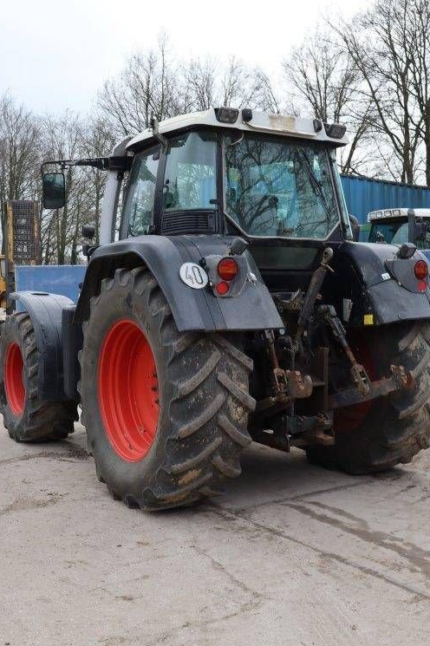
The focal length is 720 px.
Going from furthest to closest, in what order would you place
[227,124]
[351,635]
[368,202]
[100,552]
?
1. [368,202]
2. [227,124]
3. [100,552]
4. [351,635]

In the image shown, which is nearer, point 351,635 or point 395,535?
point 351,635

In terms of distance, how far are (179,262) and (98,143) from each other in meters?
29.3

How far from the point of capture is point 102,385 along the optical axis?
5024 mm

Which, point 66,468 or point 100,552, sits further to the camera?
point 66,468

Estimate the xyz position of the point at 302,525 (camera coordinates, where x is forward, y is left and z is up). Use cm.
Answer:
(413, -50, -115)

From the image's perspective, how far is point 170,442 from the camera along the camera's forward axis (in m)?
4.06

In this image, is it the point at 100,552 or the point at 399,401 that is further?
the point at 399,401

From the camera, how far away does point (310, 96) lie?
3231 centimetres

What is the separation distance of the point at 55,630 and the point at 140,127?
28.7 m

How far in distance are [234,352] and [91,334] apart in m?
1.26

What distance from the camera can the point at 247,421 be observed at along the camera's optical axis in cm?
425

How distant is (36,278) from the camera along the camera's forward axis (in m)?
14.8

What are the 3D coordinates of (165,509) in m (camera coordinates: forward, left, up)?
(4.36, 0.30, -1.11)

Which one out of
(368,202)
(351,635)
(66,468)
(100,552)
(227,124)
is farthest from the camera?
(368,202)

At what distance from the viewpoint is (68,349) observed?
224 inches

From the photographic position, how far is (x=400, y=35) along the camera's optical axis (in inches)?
1038

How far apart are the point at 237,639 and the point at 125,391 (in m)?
2.42

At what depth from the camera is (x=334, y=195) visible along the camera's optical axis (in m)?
5.16

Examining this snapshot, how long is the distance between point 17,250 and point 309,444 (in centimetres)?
1595

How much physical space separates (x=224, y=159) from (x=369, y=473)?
2.44 metres

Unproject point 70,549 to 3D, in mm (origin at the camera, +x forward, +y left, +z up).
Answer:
(3884, 763, -1195)

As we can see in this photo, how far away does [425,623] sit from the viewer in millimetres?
2991
